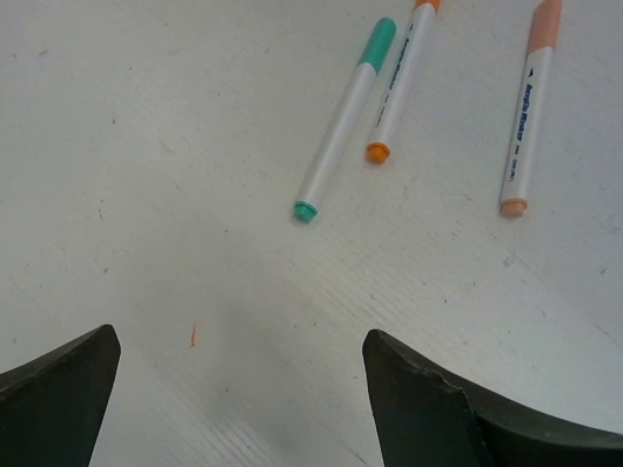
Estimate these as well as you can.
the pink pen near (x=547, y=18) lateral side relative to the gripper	right
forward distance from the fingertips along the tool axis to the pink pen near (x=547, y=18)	19.1 centimeters
